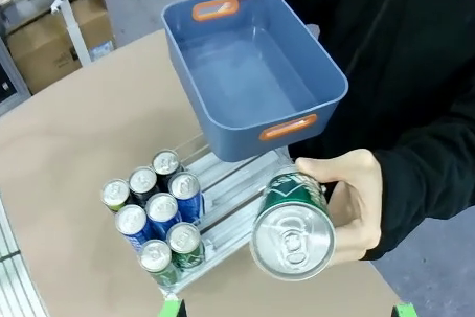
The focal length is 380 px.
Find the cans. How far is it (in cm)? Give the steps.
Pixel: (154, 213)
Edges: (156, 194), (169, 229)
Apparent size = sqrt((169 - 156)^2 + (229 - 194)^2) = 37 px
True size ≈ 6.2 cm
Distance from the camera = focal length * true size / apparent size = 380 * 6.2 / 37 = 63.7 cm
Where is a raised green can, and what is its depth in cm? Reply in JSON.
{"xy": [293, 227], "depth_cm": 21.7}
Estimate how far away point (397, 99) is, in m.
0.59
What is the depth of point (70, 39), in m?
1.63
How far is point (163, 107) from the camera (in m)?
0.85
